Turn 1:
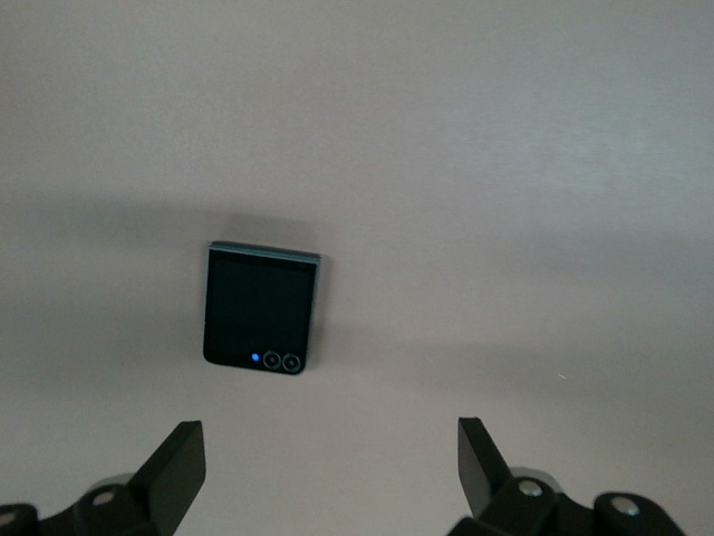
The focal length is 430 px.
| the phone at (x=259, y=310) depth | 28.1 centimetres |
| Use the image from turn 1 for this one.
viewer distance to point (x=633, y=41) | 25.9 centimetres |
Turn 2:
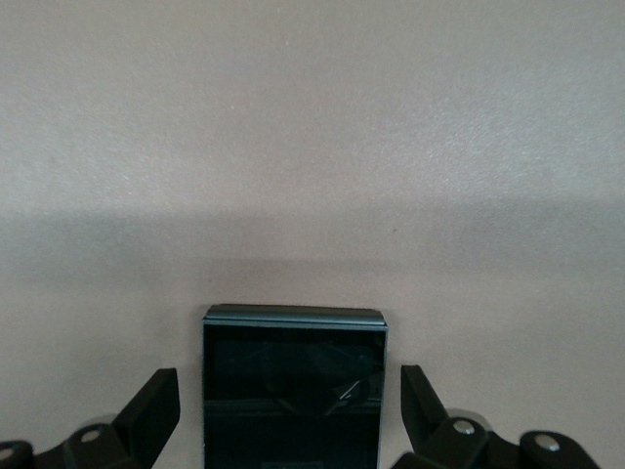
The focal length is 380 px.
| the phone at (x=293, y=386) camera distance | 14.4 centimetres |
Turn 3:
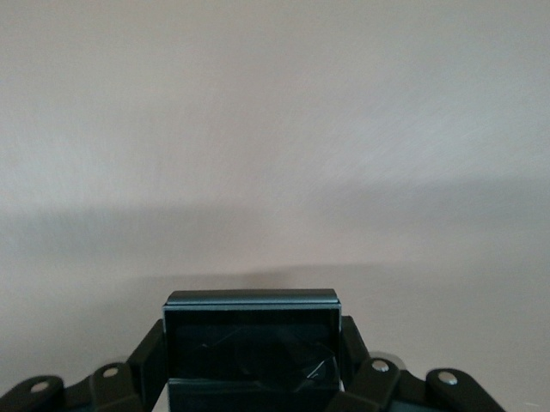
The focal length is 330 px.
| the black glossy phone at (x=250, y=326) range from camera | 13.0 centimetres |
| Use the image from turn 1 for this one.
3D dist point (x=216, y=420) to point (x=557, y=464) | 25.4 centimetres |
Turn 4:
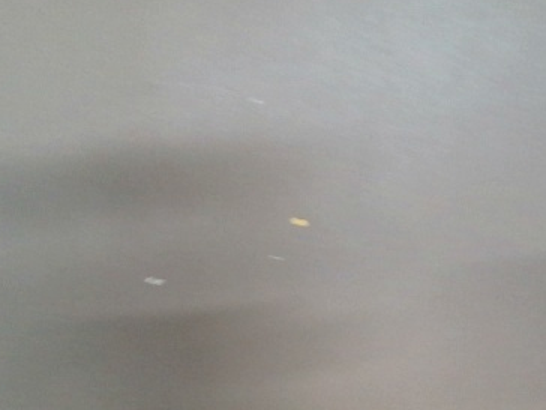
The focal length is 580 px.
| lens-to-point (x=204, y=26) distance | 28.3 centimetres |
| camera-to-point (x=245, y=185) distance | 29.5 centimetres |
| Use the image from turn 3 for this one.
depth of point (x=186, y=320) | 12.9 centimetres |
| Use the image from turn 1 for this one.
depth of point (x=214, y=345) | 28.7 centimetres |
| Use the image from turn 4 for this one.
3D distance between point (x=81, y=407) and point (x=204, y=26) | 20.5 centimetres |
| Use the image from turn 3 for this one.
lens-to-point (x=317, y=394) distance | 12.8 centimetres |
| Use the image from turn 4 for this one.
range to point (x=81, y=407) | 31.3 centimetres |
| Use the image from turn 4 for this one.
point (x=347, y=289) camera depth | 30.3 centimetres |
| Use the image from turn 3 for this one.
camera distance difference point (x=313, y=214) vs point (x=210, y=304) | 7.7 centimetres |
